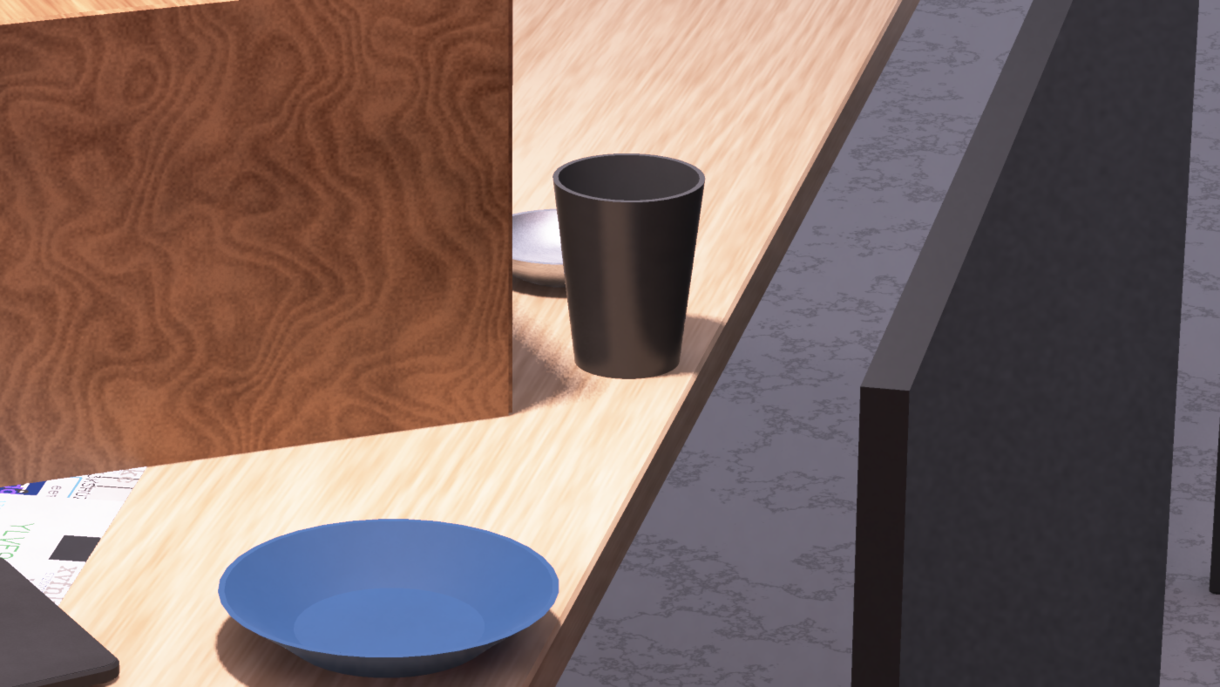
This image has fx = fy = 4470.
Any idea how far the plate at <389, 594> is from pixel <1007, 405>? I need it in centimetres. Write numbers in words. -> Thirty-two centimetres.
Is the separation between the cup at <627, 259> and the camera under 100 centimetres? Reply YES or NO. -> NO.
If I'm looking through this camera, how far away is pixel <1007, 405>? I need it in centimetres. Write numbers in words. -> Two hundred sixteen centimetres.
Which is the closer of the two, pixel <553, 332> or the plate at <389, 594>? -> The plate at <389, 594>.
